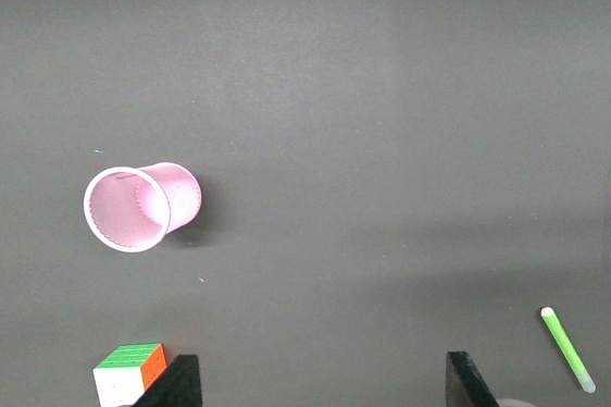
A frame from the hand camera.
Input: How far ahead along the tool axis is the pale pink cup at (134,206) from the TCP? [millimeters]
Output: ~342 mm
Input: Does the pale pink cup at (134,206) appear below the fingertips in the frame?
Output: No
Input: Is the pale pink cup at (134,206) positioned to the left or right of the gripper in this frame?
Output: Left
